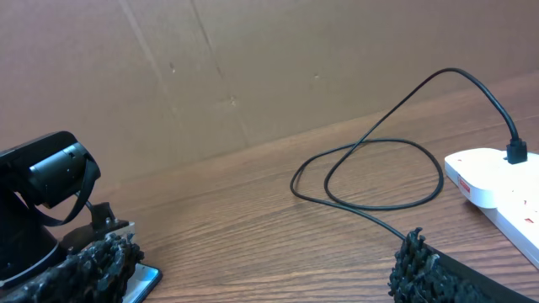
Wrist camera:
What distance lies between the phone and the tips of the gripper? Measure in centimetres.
34.4 cm
